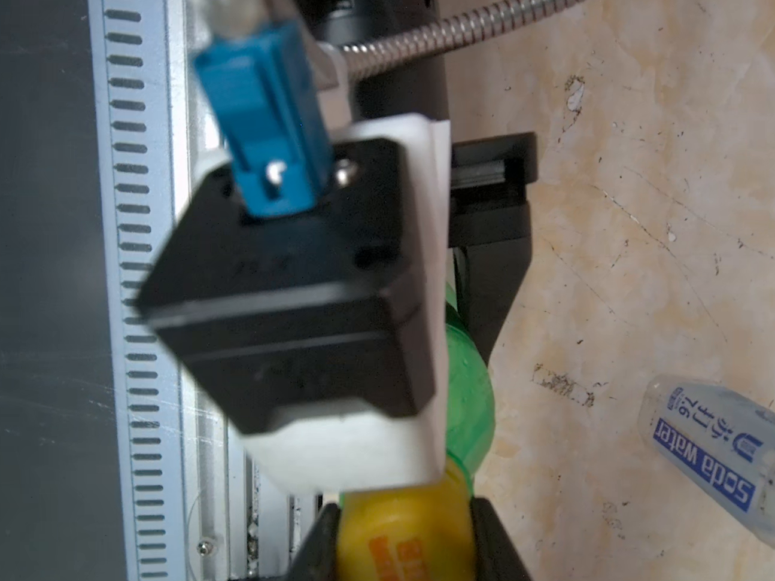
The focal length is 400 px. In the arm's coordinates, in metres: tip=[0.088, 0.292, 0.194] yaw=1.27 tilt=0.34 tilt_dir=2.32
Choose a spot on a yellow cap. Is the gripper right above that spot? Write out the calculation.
Yellow cap: pixel (406, 560)
Where the gripper would land: (409, 530)
Error right in the image ≈ -0.003 m
Error up in the image ≈ 0.007 m (measured parallel to the ground, though from here the point appears below the landing spot)
Image right, in the arm's axes = (cos(yaw), sin(yaw)) = (cos(1.27), sin(1.27)) = (0.296, 0.955)
Image up, in the arm's axes = (-sin(yaw), cos(yaw)) = (-0.955, 0.296)
Move = error right × image right + error up × image up = -0.003 × (0.296, 0.955) + 0.007 × (-0.955, 0.296) = (-0.008, -0.001) m
Goal = tip + move = (0.088, 0.292) + (-0.008, -0.001) = (0.080, 0.291) m
Length of the move = √((-0.008)² + (-0.001)²) = 0.008 m
Lined up (within 0.02 m)? 0.008 < 0.02, so yes
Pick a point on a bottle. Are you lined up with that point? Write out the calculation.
Bottle: pixel (468, 395)
Where the gripper would land: (409, 530)
Error right in the image ≈ 0.025 m
Error up in the image ≈ 0.017 m
Image right, in the arm's axes = (cos(yaw), sin(yaw)) = (cos(1.27), sin(1.27)) = (0.296, 0.955)
Image up, in the arm's axes = (-sin(yaw), cos(yaw)) = (-0.955, 0.296)
Move = error right × image right + error up × image up = 0.025 × (0.296, 0.955) + 0.017 × (-0.955, 0.296) = (-0.009, 0.029) m
Goal = tip + move = (0.088, 0.292) + (-0.009, 0.029) = (0.079, 0.321) m
Length of the move = √((-0.009)² + 0.029²) = 0.030 m
Lined up (within 0.02 m)? 0.030 ≥ 0.02, so no
